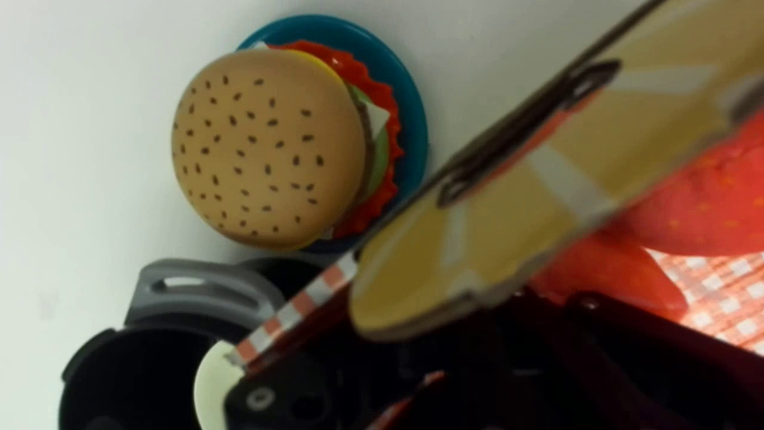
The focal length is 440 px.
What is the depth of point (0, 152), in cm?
23.6
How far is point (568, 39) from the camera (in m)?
0.162
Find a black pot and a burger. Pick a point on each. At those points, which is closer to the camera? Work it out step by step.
Black pot: pixel (131, 369), depth ≈ 15.9 cm
Burger: pixel (287, 151), depth ≈ 12.7 cm
Depths: 12.7 < 15.9
Answer: burger
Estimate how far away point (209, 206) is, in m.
0.139
